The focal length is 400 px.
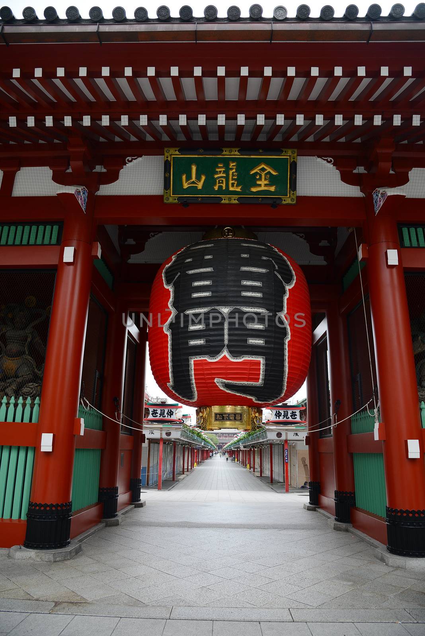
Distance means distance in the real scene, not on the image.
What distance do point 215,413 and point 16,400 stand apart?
4.66 m

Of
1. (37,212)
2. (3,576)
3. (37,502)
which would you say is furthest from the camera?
(37,212)

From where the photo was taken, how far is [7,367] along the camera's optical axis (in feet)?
26.4

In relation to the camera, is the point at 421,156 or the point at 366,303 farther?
the point at 366,303

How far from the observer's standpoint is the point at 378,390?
22.4 feet

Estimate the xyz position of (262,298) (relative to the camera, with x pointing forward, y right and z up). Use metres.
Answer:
(4.91, 0.61, 0.23)

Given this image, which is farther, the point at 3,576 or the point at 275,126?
the point at 275,126

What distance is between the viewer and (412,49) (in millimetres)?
5055

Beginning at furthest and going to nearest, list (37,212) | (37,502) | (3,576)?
(37,212) > (37,502) > (3,576)

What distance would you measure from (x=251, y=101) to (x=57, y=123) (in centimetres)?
306

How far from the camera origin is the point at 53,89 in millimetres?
5660

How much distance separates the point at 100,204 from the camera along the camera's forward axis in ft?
23.9

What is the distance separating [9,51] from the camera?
517 centimetres

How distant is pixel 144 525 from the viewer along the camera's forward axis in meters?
8.79

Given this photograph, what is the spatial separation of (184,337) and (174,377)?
0.51 m

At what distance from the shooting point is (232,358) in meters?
4.56

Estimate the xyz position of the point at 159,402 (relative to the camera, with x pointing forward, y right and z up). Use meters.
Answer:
(31.20, -4.08, -6.54)

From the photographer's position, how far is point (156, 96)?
5762mm

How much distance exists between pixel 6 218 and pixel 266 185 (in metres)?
4.60

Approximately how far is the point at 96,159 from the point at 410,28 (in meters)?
5.09

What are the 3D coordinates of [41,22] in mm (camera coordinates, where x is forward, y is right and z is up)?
(5000, -2124, 3663)

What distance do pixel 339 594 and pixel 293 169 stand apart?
600 cm

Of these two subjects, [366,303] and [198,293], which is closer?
[198,293]
